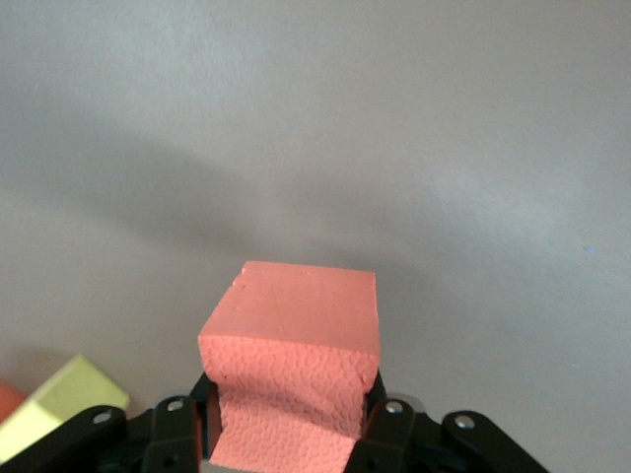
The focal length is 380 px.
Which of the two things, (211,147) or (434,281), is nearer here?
(211,147)

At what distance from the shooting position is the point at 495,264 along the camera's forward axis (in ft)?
1.097

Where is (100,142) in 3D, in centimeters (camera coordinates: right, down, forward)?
(-16.8, -7.6, 29.1)

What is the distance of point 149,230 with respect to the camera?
12.27 inches

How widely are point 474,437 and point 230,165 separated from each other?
0.834 feet

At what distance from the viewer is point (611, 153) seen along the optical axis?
0.312 metres

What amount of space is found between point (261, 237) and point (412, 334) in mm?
163

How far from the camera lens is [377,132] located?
299 mm

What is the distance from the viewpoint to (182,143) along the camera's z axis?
0.294 m

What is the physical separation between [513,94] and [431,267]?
0.500ft

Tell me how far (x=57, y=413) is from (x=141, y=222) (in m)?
0.157

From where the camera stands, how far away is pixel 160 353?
34.3 centimetres

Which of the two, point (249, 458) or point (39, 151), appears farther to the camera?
point (39, 151)

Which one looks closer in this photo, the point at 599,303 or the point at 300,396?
the point at 300,396

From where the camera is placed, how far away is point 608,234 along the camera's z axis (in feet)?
1.089

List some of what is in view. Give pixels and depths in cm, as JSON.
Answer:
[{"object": "orange-red foam cube", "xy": [292, 371], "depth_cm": 12.8}]

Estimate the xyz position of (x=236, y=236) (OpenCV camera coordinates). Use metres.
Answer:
(-0.068, -0.003, 0.316)

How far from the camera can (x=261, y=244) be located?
319 millimetres
